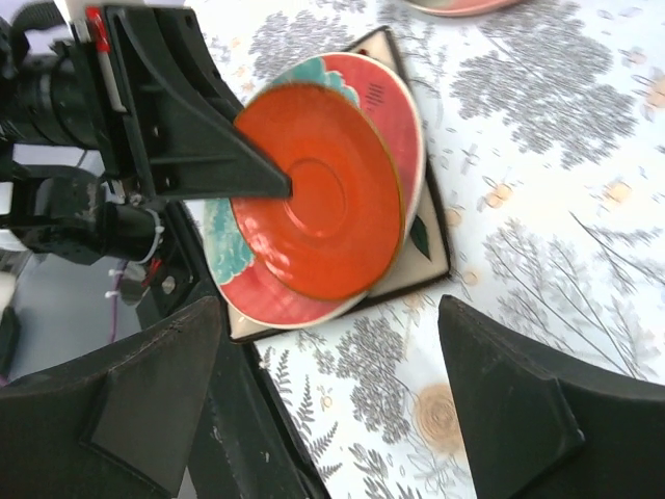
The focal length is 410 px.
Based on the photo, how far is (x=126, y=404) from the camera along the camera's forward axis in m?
0.082

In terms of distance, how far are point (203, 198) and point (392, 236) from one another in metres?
0.116

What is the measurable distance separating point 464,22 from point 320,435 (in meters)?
0.322

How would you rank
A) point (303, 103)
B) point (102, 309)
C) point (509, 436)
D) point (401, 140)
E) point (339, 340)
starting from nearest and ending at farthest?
1. point (509, 436)
2. point (303, 103)
3. point (401, 140)
4. point (339, 340)
5. point (102, 309)

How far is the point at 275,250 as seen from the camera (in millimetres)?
249

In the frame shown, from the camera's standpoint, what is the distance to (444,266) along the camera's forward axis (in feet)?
0.828

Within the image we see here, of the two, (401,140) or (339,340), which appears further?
(339,340)

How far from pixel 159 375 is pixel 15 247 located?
1.255 ft

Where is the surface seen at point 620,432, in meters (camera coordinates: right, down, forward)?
(0.039, 0.024, 0.055)

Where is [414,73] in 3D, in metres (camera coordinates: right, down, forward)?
(0.063, -0.139, 0.313)

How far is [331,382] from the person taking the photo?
30.7cm

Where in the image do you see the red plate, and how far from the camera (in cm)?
(317,192), 22.4 cm

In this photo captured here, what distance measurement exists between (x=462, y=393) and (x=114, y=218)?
1.362ft

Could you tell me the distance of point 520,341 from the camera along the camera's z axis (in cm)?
9.8

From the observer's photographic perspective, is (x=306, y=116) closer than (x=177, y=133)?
Yes

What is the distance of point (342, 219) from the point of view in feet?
0.717

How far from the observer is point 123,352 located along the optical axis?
91mm

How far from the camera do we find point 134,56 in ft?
0.673
